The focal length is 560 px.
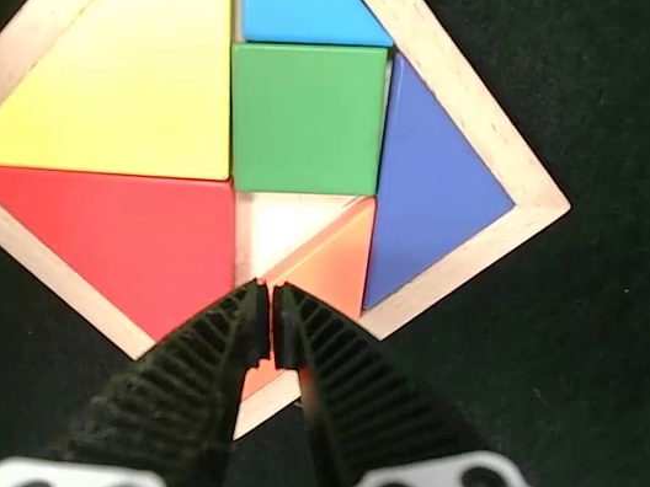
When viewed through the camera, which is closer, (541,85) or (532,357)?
(541,85)

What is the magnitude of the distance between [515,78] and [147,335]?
120 millimetres

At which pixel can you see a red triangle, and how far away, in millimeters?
[116,241], 147 millimeters

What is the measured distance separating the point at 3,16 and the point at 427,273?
12.1 cm

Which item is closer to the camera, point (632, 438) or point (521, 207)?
point (521, 207)

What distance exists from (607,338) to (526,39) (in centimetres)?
9.1

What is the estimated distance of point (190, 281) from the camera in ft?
0.502

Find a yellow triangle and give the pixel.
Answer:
[116, 75]

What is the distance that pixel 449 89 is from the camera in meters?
0.131

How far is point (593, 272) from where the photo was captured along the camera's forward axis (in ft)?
0.522

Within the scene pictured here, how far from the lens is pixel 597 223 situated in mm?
153

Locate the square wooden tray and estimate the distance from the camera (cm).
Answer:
[539,204], 14.3 cm

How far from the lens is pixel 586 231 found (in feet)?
0.504

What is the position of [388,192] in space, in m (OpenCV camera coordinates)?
(0.016, -0.013, 0.140)

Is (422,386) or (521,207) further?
(521,207)

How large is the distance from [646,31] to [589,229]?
5.1 centimetres

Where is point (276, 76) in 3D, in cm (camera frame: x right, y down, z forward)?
(-1.1, -3.9, 12.8)

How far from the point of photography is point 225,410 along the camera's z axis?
0.319 ft

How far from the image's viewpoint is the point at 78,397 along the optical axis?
171 millimetres

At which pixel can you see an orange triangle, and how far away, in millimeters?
[331,269], 148 millimeters

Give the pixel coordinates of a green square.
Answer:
(308, 116)

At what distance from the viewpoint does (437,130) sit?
13.4 cm
